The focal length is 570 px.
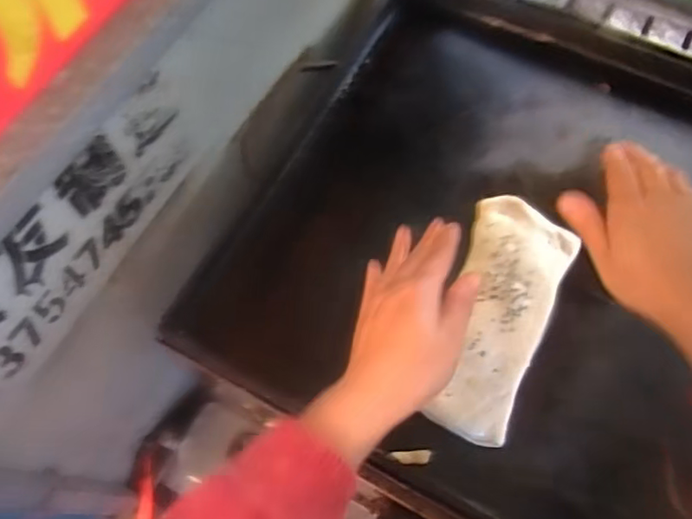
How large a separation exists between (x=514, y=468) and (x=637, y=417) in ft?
0.361

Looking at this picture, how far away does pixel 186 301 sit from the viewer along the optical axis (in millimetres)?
482

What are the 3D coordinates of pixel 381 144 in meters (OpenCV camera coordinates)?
(0.037, -0.125, 0.621)

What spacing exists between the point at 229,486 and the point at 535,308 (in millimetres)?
317

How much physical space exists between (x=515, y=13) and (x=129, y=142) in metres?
0.458

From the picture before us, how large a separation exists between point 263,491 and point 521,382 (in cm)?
26.9

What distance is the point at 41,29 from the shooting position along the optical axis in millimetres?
279

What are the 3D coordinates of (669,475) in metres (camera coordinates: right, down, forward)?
(0.250, 0.168, 0.457)

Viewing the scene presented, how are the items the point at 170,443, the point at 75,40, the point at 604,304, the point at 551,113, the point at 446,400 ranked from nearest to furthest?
the point at 75,40 → the point at 446,400 → the point at 604,304 → the point at 551,113 → the point at 170,443

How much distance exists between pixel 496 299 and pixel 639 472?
0.565 ft

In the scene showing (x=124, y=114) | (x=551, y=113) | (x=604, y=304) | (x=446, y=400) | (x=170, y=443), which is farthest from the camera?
(x=170, y=443)

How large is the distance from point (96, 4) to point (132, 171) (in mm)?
132

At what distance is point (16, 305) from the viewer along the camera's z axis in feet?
1.179

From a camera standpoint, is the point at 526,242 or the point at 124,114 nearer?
the point at 124,114

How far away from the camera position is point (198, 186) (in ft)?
1.724

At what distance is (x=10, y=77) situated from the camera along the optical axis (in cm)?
27.4

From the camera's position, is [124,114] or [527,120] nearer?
[124,114]

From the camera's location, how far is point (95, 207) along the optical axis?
0.391 metres

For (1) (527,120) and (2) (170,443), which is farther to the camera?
(2) (170,443)

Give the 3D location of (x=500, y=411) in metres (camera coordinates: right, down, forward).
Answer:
(0.124, 0.123, 0.468)

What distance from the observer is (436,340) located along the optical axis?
35.3 cm

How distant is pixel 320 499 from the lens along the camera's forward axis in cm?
29.6

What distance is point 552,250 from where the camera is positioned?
0.534 meters
